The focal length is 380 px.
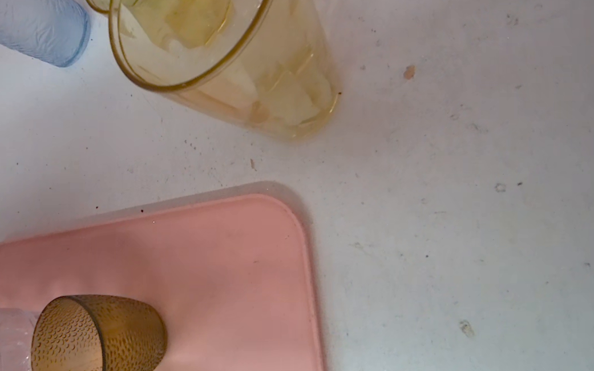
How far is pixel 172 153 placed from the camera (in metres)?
0.306

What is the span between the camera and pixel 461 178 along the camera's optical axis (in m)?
0.243

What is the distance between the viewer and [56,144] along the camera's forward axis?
0.358 meters

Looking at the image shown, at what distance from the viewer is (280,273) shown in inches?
10.35

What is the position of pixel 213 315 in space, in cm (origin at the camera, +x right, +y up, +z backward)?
(-6.1, -8.9, -27.4)

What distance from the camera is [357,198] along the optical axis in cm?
25.7

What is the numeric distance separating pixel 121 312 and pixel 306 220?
13.6cm

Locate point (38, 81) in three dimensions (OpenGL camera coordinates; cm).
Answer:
(-29.4, 11.4, -38.1)

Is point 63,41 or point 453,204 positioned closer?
point 453,204

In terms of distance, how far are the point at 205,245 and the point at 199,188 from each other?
43mm

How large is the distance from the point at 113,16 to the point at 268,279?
18.0 centimetres

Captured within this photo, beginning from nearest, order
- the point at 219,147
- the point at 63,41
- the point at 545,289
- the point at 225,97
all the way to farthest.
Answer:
1. the point at 225,97
2. the point at 545,289
3. the point at 219,147
4. the point at 63,41

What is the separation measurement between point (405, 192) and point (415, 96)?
0.053 m

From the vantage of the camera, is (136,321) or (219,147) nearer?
(136,321)

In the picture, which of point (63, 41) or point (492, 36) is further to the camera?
point (63, 41)

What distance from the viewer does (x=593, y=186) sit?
0.227 m

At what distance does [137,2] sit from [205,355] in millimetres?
223

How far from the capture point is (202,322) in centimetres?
27.6

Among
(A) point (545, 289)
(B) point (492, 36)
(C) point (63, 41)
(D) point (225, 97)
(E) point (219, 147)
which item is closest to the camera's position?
(D) point (225, 97)

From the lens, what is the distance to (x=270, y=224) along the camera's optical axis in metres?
0.269

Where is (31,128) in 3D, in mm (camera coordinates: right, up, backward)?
(-299, 62, -375)

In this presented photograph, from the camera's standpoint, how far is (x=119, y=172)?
0.324m

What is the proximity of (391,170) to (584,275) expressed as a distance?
0.305 ft
